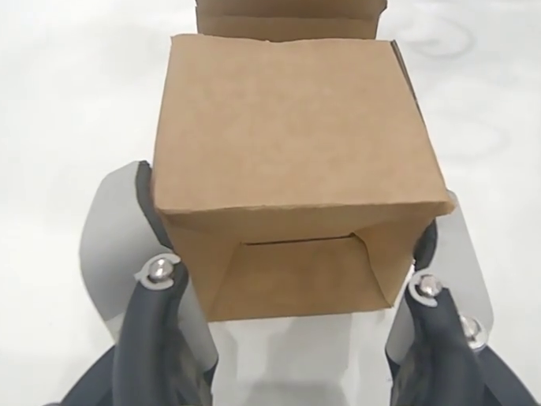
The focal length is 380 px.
The estimated width of the carton near [292, 135] is 7.7 centimeters.
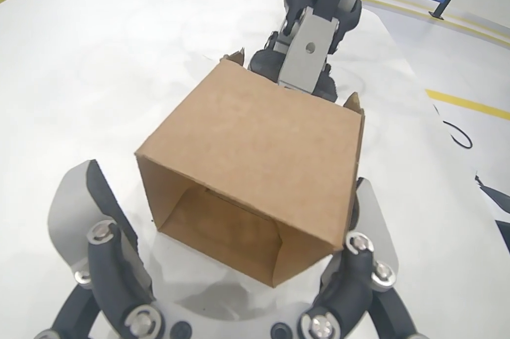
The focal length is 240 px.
The estimated width of the open square tube near [252, 151] is 8.1 centimeters.
